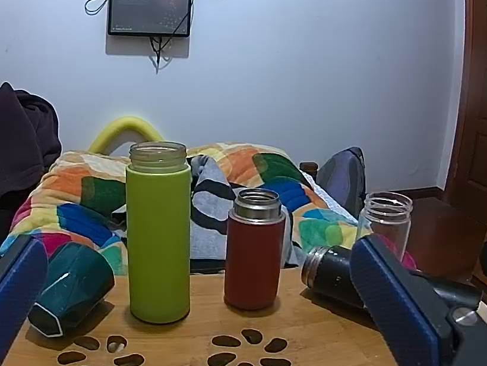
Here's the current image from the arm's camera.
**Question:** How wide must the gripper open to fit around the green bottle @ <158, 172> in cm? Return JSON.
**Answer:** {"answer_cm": 5.9}

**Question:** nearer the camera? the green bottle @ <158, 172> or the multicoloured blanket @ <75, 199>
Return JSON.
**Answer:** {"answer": "green bottle"}

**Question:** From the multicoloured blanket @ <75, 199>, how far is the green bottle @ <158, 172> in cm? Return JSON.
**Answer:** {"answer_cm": 59.7}

